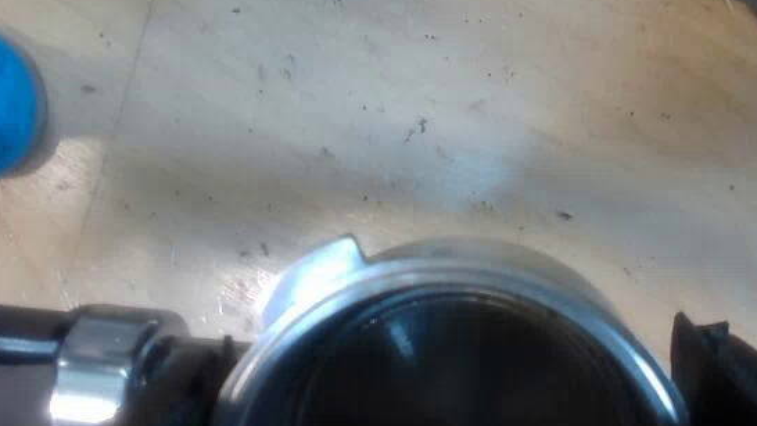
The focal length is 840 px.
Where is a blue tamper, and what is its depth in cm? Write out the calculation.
Location: (10, 101)
Edge pixels: (18, 52), (18, 165)
Apparent size = 165 − 52 = 113 px
Physical size ≈ 3.6 cm
Distance from the camera = focal length × physical size ÷ apparent size = 840 × 3.6 ÷ 113 = 26.8 cm
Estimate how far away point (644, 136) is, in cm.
25.2
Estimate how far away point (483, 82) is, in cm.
25.7
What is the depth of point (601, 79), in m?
0.252
